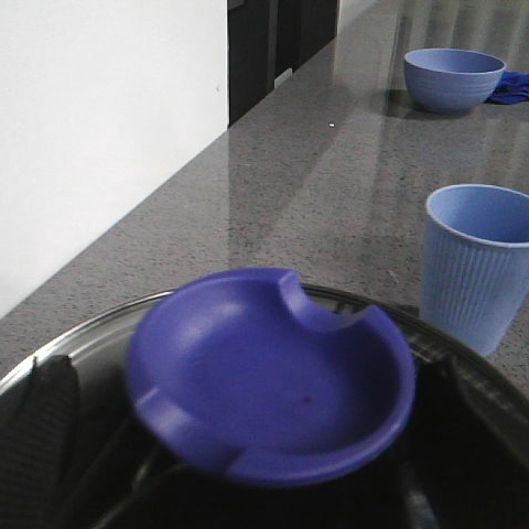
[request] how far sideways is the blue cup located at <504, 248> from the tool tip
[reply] right 15.4 cm
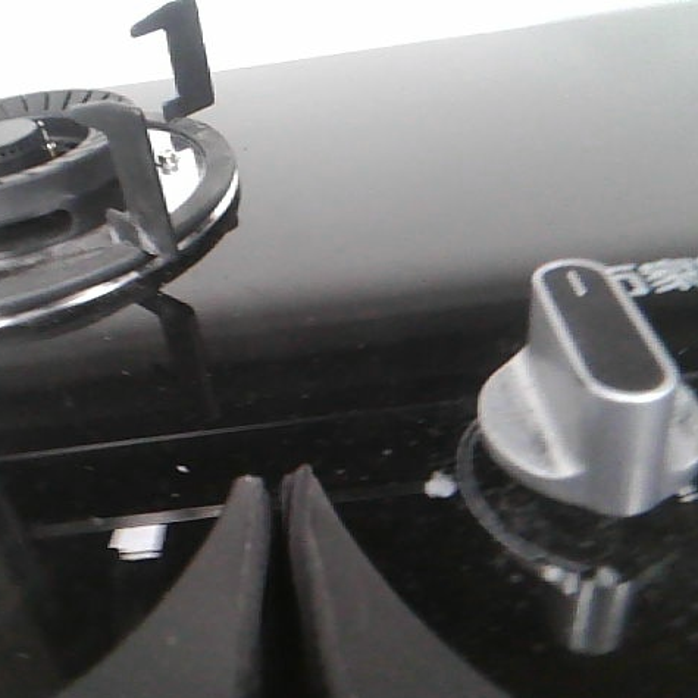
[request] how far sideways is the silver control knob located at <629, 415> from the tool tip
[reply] right 5.9 cm
